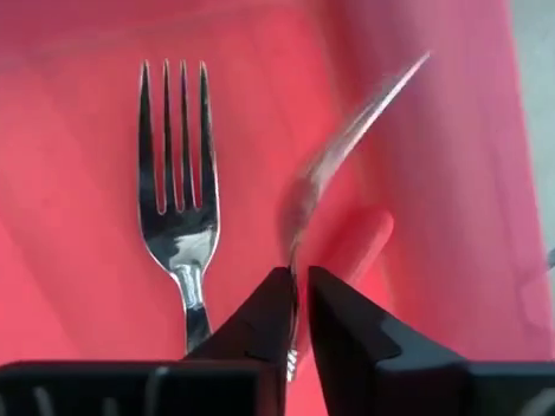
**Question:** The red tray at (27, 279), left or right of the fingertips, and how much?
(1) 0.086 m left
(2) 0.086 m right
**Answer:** (1) 0.086 m left

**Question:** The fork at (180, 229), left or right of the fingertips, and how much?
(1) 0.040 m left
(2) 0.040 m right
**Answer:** (1) 0.040 m left

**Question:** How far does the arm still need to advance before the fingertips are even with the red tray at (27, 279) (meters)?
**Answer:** 0.009 m.

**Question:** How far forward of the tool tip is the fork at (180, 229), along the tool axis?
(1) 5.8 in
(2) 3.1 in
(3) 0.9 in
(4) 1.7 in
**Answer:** (3) 0.9 in

